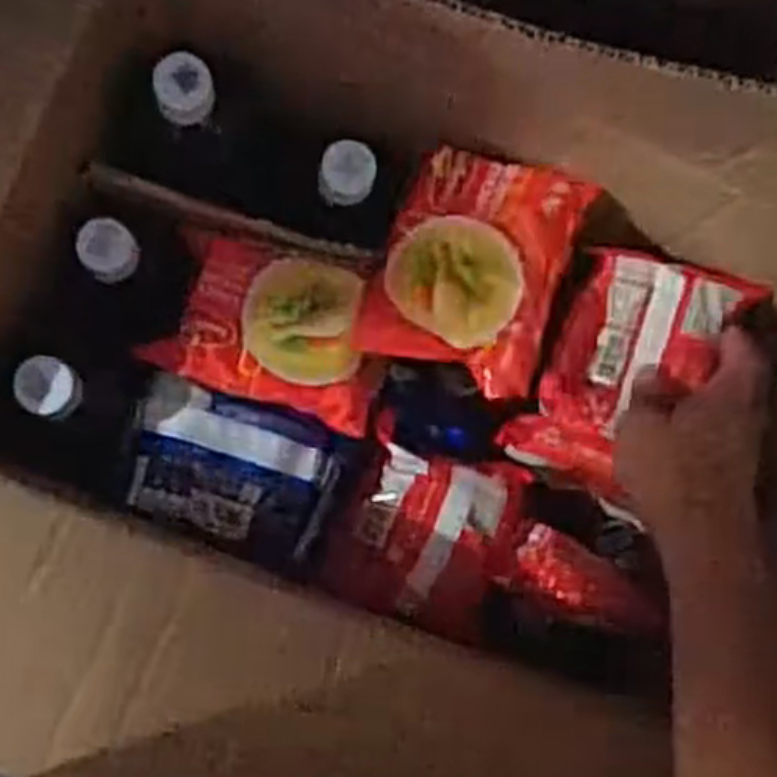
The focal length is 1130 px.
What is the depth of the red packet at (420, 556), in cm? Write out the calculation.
Edges: (343, 503), (509, 562)
Physical size ≈ 10.1 cm
Size in pixels = √((509 − 343)² + (562 − 503)²) = 176 px
Depth = focal length × physical size / size in pixels = 1130 × 10.1 / 176 = 64.8 cm
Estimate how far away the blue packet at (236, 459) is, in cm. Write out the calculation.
Edges: (131, 427), (332, 502)
Physical size ≈ 11.6 cm
Size in pixels = √((332 − 131)² + (502 − 427)²) = 215 px
Depth = focal length × physical size / size in pixels = 1130 × 11.6 / 215 = 61.0 cm
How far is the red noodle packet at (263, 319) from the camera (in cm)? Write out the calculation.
Edges: (139, 348), (367, 425)
Physical size ≈ 13.1 cm
Size in pixels = √((367 − 139)² + (425 − 348)²) = 241 px
Depth = focal length × physical size / size in pixels = 1130 × 13.1 / 241 = 61.4 cm
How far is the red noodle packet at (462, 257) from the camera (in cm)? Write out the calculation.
Edges: (566, 174), (486, 398)
Physical size ≈ 13.1 cm
Size in pixels = √((566 − 486)² + (398 − 174)²) = 238 px
Depth = focal length × physical size / size in pixels = 1130 × 13.1 / 238 = 62.2 cm
